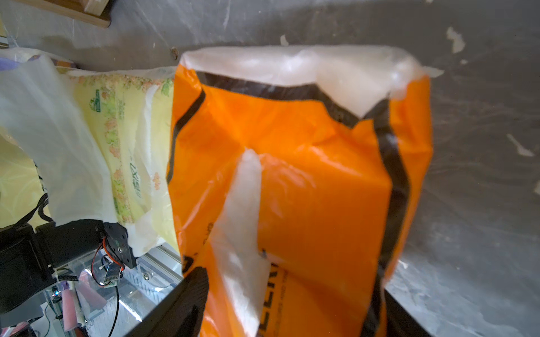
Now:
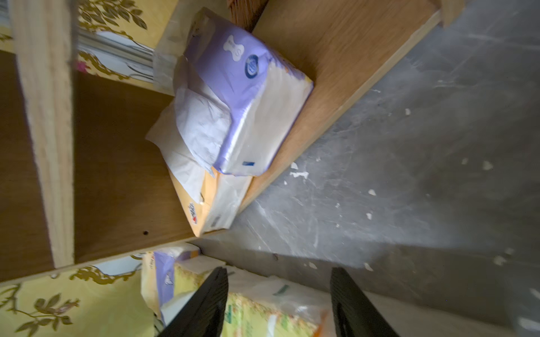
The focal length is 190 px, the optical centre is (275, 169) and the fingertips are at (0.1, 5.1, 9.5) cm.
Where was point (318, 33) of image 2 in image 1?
out of view
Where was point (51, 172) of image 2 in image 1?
out of view
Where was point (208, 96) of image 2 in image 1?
out of view
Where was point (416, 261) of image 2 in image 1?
[340, 18]
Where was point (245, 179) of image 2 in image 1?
out of view
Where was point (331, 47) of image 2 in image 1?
out of view
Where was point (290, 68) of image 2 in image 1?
out of view
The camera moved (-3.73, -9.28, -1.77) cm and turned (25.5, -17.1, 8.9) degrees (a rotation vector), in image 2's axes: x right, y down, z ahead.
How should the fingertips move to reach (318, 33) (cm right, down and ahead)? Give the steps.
Match in image 1: out of view, so can't triangulate
Estimated depth ≈ 16.3 cm
Right of the camera ≈ 3.6 cm
Down from the camera ≈ -10.9 cm
Offset = (right, down, depth) - fingertips = (3.6, -10.9, 16.3) - (0.1, 5.1, 9.5) = (3.5, -16.0, 6.8) cm
Is that point where the fingertips would close? no
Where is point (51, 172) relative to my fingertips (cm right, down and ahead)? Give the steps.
Match in image 1: out of view, so can't triangulate
Estimated depth ≈ 8.3 cm
Right of the camera = (x - centre x) · depth / focal length = (51 - 275) · 8.3 / 190 = -9.8 cm
Down from the camera = (y - centre y) · depth / focal length = (172 - 169) · 8.3 / 190 = 0.1 cm
Offset = (right, down, depth) - fingertips = (-9.8, 0.1, 8.3) - (0.1, 5.1, 9.5) = (-9.9, -5.0, -1.2) cm
Is that point where the fingertips would close? no
